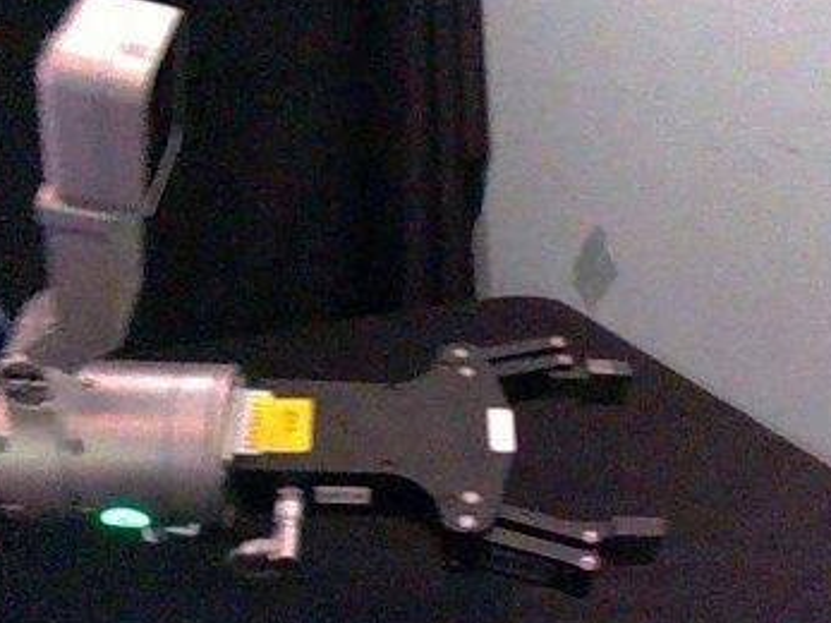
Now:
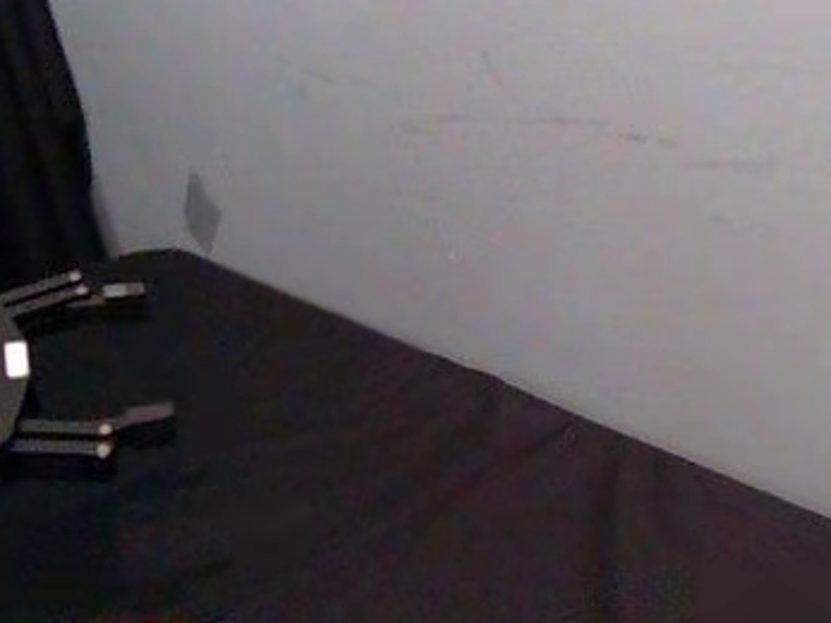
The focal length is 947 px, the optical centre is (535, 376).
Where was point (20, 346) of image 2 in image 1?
[506, 415]
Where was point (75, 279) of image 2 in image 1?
[558, 345]
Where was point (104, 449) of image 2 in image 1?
[588, 560]
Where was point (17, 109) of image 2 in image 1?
[432, 137]
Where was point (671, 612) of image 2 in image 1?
out of view
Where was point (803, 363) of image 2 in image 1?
out of view
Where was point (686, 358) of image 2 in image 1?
out of view
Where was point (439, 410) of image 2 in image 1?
out of view
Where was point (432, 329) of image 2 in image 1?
out of view
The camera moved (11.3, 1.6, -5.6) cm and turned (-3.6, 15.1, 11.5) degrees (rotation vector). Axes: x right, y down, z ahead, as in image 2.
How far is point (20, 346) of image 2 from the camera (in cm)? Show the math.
Same point in image 1: (506, 415)
Lens distortion: small
Corrected for the turn = (506, 415) rotated by (3.6, -15.1, -11.5) degrees = (253, 387)
Shift in x = 253 - 20 = 233 px
Pixels from centre = 253 - 535 = -282 px
Depth = (focal length · move right - pixels from centre · move ahead) / shift = (947 · 11.3 - (-282) · (-5.6)) / 233 = (10701.1 - 1579.2) / 233 = 9121.9 / 233 = 39.1 cm
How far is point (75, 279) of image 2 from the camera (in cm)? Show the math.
Same point in image 1: (558, 345)
Lens distortion: small
Corrected for the turn = (558, 345) rotated by (3.6, -15.1, -11.5) degrees = (292, 305)
Shift in x = 292 - 75 = 217 px
Pixels from centre = 292 - 535 = -243 px
Depth = (focal length · move right - pixels from centre · move ahead) / shift = (947 · 11.3 - (-243) · (-5.6)) / 217 = (10701.1 - 1360.8) / 217 = 9340.3 / 217 = 43.0 cm
